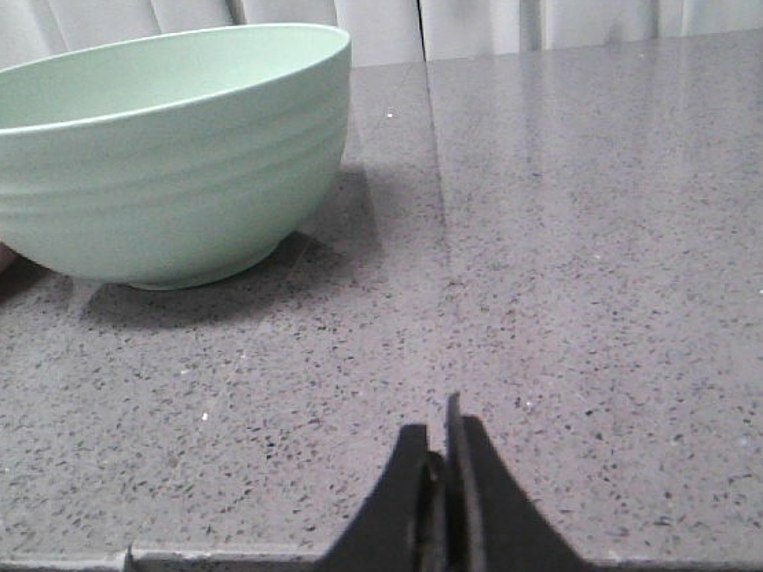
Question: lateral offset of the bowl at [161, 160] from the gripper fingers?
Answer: It comes to 10.4 cm to the left.

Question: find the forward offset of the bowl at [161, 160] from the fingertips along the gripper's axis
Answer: 15.5 cm along the approach axis.

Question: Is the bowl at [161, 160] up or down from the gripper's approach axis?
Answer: Shift up.

